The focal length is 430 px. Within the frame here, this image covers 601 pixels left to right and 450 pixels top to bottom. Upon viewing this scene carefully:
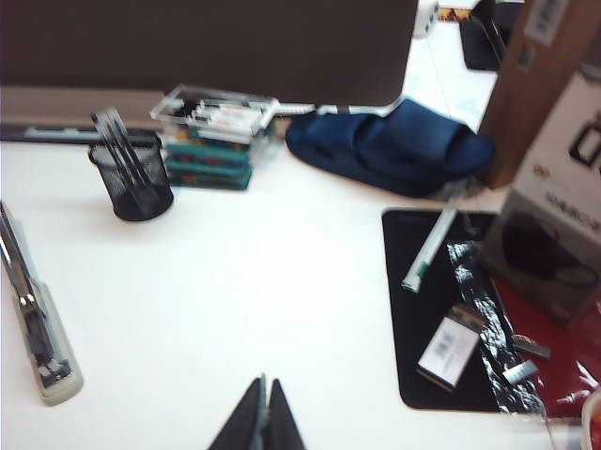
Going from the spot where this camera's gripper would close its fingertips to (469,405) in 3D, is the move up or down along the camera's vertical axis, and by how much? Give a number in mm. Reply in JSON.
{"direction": "down", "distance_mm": 137}

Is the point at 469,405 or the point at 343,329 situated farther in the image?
the point at 343,329

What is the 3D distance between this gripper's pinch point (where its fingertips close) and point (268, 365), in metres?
0.366

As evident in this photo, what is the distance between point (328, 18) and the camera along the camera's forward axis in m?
0.685

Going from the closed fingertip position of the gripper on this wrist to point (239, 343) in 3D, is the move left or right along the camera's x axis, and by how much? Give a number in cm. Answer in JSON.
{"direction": "left", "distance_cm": 6.2}

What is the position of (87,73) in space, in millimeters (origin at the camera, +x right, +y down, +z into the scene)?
(-396, -273, 780)

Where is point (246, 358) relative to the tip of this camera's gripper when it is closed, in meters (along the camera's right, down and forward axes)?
(-0.053, 0.105, 0.353)

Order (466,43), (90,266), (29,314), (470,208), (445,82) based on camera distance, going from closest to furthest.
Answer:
(29,314) → (90,266) → (470,208) → (445,82) → (466,43)

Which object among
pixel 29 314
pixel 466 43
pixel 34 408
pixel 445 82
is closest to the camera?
pixel 34 408

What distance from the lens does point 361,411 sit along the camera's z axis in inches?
16.15

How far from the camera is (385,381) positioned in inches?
16.99

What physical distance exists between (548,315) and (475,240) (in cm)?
13.0

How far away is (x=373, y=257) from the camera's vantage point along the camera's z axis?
1.808ft

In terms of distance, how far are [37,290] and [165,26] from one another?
1.523ft

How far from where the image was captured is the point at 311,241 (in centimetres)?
57.2

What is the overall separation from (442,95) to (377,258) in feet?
1.582

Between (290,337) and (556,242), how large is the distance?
28.9 cm

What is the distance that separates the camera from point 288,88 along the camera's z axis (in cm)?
77.3

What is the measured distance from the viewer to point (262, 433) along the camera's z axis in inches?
3.30

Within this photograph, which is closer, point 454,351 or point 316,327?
point 454,351

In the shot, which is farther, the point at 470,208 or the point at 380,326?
the point at 470,208

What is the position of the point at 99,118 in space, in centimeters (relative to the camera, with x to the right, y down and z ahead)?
(-27.2, -13.8, 56.4)

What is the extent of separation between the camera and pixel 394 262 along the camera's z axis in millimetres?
542

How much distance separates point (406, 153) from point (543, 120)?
6.96 inches

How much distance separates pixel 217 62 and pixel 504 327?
0.610 metres

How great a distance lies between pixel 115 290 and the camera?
1.680 feet

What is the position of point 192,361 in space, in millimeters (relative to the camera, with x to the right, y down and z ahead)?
(-119, 144, 446)
